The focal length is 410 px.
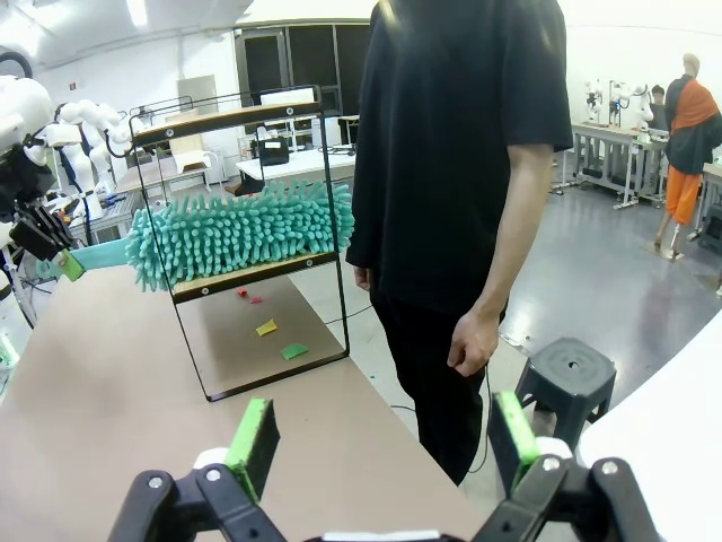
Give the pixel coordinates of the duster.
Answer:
(238, 232)

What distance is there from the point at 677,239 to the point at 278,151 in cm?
291.4

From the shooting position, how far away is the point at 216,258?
0.468 meters

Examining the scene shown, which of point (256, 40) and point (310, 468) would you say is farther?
point (256, 40)

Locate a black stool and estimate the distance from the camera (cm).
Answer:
(570, 370), 109.1 cm

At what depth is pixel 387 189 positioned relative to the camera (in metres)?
0.634

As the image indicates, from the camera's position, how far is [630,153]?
3346mm

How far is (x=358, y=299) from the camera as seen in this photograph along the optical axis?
8.012 ft

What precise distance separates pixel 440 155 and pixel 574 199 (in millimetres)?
4051

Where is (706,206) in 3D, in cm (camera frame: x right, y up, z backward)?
(314.5, 70.5, -269.8)

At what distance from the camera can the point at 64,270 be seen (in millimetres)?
402

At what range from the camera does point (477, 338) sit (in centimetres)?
54.0

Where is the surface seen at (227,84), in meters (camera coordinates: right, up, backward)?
(-2.102, 3.094, -5.556)

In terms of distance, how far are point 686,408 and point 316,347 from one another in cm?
53.9

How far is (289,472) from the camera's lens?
397 mm

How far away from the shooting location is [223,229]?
18.52 inches

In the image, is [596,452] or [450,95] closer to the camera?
[596,452]

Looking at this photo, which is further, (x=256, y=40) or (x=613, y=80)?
(x=256, y=40)

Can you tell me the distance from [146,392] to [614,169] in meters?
4.797
